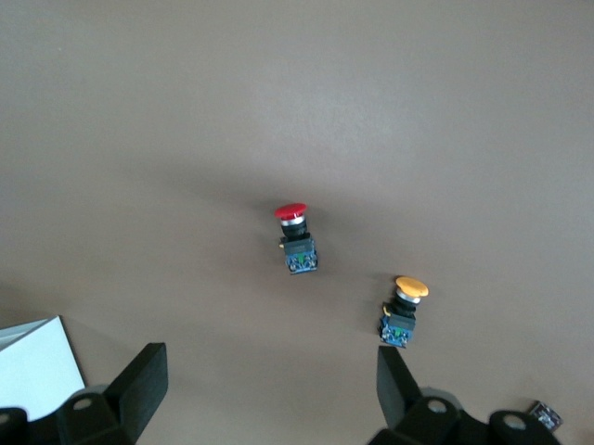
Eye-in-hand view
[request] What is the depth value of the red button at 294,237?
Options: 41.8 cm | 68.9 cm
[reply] 41.8 cm
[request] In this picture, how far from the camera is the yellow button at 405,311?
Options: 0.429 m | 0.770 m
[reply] 0.429 m
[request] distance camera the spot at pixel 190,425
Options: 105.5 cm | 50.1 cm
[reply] 50.1 cm
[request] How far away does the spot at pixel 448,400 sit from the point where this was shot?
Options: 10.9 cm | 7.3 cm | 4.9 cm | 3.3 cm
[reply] 10.9 cm
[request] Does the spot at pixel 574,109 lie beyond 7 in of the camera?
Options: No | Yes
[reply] Yes
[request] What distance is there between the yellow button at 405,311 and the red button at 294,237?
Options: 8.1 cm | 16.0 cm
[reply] 16.0 cm
